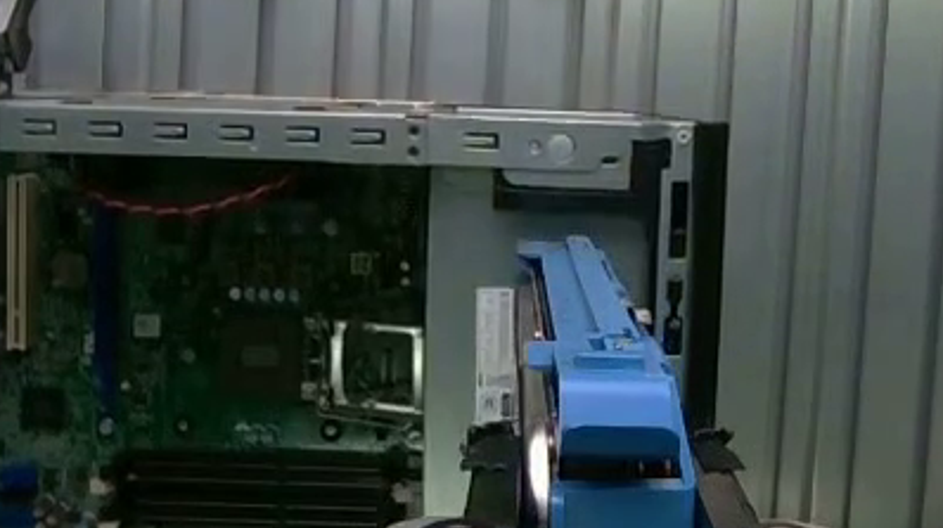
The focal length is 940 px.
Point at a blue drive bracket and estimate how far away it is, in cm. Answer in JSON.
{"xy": [626, 472], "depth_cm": 13.7}
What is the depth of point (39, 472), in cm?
46.9
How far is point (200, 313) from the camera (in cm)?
46.7
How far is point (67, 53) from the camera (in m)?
0.478
